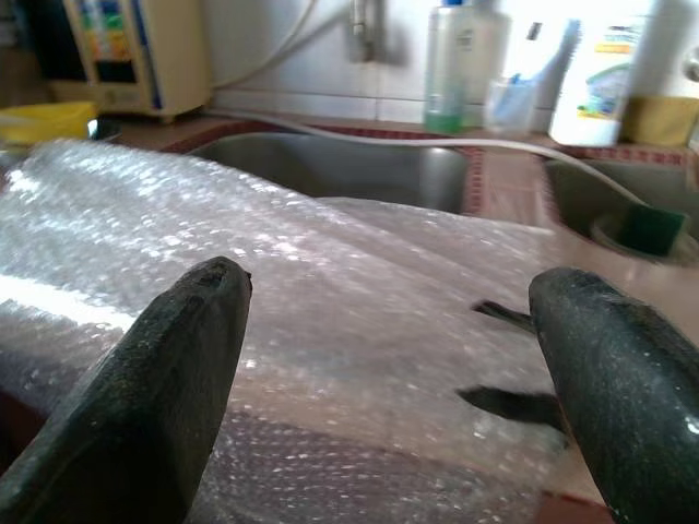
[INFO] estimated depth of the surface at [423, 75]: 70.9 cm
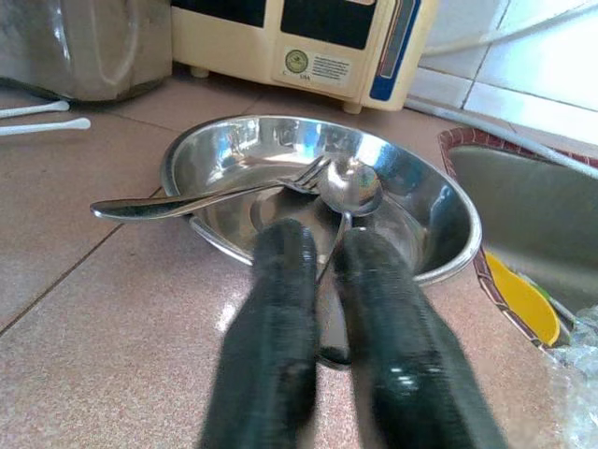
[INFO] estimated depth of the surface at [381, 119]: 38.4 cm
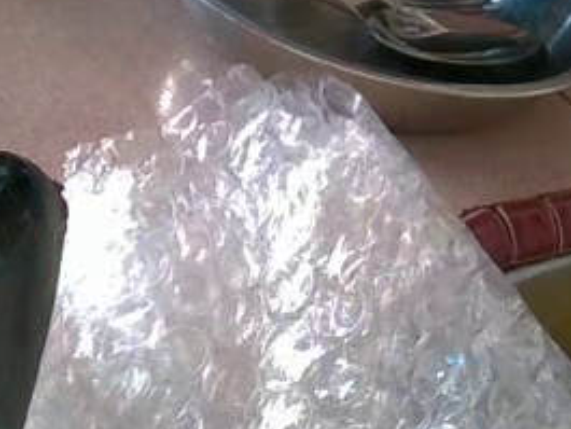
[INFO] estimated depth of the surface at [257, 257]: 16.0 cm
